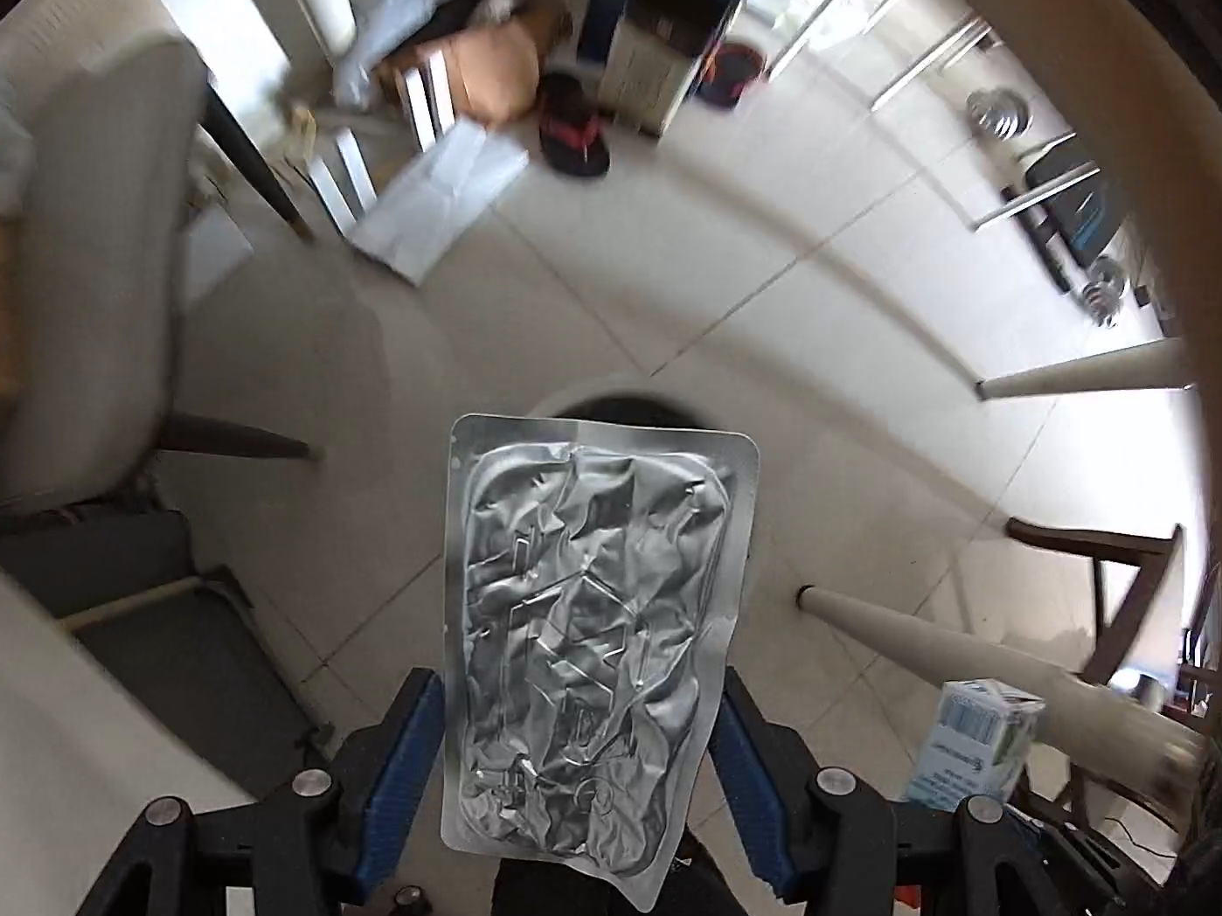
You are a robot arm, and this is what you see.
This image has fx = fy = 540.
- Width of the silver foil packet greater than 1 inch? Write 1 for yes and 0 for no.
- 1
